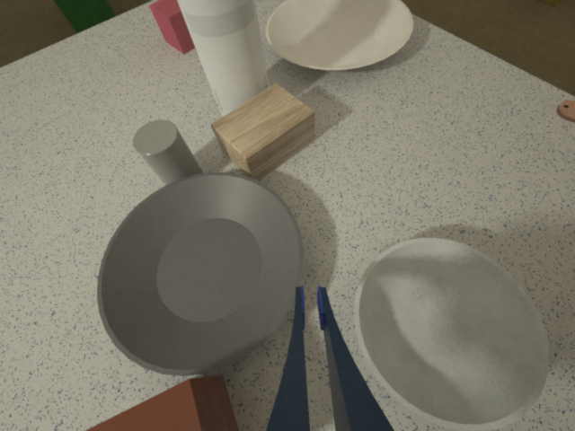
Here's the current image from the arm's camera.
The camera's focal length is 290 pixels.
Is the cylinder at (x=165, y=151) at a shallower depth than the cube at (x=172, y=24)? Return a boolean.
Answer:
True
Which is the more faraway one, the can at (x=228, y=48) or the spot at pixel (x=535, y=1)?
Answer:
The spot at pixel (x=535, y=1).
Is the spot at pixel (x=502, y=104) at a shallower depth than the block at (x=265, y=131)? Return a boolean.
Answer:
False
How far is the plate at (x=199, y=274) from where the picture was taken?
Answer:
8.3 in.
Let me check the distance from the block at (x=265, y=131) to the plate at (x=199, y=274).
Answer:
4.8 in.
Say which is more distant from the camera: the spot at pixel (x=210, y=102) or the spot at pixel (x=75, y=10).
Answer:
The spot at pixel (x=75, y=10).
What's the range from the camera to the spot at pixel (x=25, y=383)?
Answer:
7.5 in.
